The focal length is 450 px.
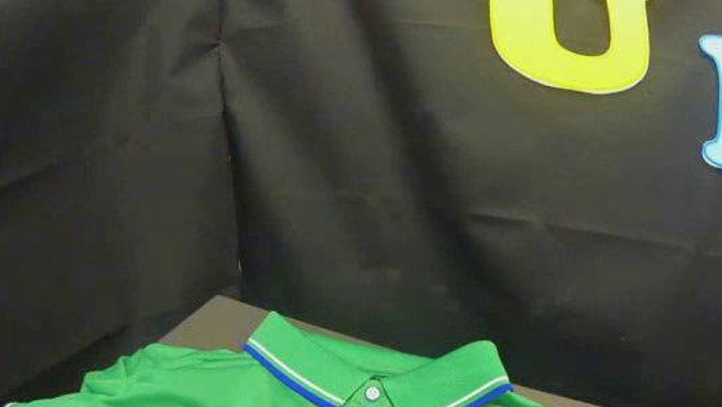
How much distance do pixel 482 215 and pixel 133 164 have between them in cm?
60.8

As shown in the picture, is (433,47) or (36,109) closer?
(36,109)

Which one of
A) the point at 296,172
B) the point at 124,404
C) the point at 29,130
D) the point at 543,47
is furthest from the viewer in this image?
the point at 296,172

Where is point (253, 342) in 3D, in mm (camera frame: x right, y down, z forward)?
(-75, 109, 290)

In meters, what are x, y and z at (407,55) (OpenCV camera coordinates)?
(0.083, -0.303, 0.747)

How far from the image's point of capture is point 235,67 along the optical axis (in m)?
0.782

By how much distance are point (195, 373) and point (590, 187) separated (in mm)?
703

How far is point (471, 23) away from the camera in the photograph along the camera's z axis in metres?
0.708

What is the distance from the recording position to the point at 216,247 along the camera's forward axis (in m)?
0.848

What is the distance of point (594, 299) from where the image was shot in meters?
0.740

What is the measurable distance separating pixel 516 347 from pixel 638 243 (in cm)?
34.1

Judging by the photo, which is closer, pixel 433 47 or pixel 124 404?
pixel 124 404

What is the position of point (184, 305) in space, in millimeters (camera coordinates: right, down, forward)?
(-344, 215, 801)

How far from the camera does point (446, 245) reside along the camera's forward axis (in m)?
0.823

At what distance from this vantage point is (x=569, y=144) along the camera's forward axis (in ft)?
2.337

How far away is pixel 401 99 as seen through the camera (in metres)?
0.773

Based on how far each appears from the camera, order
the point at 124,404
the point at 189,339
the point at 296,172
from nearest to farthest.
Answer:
the point at 124,404 < the point at 189,339 < the point at 296,172

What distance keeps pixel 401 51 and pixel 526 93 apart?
22.3cm

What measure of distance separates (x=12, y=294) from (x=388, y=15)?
79.8cm

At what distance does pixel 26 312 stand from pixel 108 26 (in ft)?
1.762

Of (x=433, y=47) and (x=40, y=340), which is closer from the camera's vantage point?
(x=40, y=340)

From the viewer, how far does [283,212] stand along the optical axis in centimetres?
86.7

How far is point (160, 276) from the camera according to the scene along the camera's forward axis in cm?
74.8
